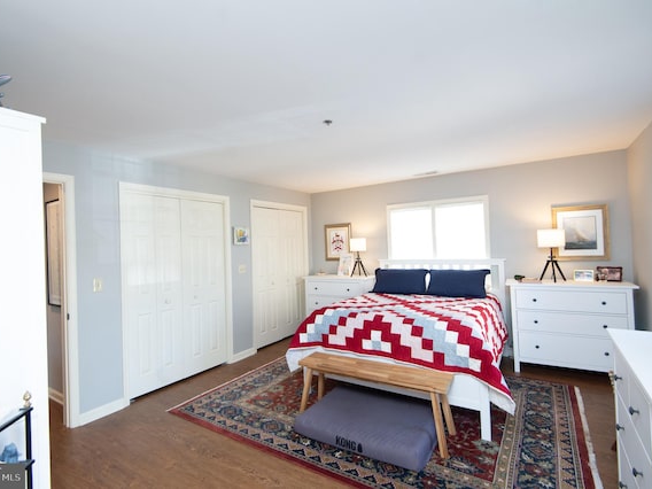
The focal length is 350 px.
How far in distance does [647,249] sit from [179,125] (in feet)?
13.3

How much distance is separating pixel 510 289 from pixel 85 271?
4196mm

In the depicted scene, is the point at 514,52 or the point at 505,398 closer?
the point at 514,52

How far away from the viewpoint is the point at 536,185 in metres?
4.08

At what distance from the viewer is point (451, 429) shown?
2.47 metres

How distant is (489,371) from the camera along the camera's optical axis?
2.42m

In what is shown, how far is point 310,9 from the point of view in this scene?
1.34 metres

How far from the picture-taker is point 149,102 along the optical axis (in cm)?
210

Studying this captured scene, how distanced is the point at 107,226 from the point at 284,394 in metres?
2.20

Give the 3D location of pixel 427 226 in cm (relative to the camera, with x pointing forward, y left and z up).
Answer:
(471, -136, 24)

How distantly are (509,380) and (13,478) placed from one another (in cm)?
374

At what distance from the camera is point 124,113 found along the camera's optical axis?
2.23 metres

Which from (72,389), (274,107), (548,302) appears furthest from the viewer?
(548,302)

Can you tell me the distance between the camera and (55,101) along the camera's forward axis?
2013 millimetres

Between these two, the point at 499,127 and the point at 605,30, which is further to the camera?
the point at 499,127

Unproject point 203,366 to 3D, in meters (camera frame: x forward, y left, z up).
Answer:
(3.84, 1.38, -1.37)

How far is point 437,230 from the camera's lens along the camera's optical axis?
463cm

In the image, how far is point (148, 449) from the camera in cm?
239

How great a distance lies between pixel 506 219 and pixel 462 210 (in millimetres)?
519

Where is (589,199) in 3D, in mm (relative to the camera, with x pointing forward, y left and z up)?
(3856, -2843, 489)

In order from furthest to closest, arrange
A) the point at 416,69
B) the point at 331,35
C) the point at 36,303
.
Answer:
the point at 416,69, the point at 331,35, the point at 36,303

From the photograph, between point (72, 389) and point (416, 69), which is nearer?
point (416, 69)

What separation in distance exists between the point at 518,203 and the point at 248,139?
3.22 m
